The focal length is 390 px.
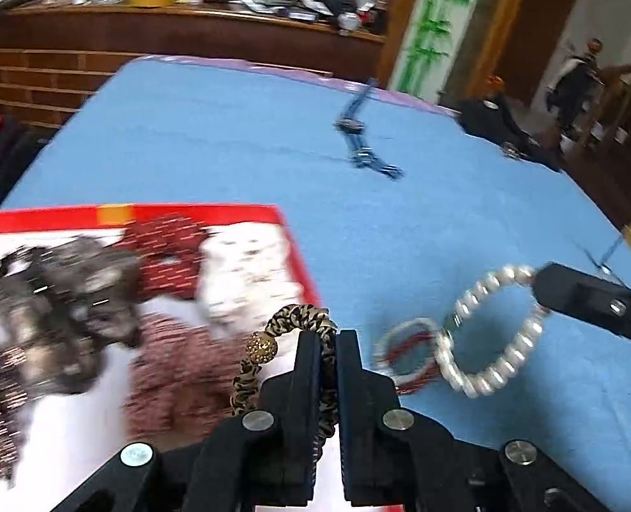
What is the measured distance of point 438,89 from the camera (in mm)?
1044

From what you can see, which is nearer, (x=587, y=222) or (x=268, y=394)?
(x=268, y=394)

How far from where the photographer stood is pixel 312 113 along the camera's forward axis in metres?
0.58

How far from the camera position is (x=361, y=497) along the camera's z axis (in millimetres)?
67

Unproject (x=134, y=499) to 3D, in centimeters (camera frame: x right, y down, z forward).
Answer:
(-3.3, 4.4, 5.5)

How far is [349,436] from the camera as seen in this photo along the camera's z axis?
0.08 meters

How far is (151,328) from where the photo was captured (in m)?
0.20

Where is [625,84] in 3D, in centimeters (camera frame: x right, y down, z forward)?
(261.3, -142.7, 229.8)

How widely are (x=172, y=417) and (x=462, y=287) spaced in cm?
28.5

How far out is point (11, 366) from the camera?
0.529 ft

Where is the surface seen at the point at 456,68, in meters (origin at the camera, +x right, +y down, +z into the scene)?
(0.396, -0.526, 0.962)

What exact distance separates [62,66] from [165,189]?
28.07 inches

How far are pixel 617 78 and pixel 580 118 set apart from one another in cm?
53.9

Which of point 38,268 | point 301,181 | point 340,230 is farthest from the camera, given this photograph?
point 301,181

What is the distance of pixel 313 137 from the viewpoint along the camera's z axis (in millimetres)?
515

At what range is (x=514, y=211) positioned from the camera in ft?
1.68

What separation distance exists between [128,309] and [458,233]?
35.4 centimetres

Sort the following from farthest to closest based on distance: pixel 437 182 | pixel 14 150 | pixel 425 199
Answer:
1. pixel 14 150
2. pixel 437 182
3. pixel 425 199

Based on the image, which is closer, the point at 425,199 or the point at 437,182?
the point at 425,199

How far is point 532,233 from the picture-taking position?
18.72 inches

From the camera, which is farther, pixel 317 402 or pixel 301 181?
pixel 301 181

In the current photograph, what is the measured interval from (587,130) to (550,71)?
6.339 ft

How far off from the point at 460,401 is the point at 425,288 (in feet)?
0.38
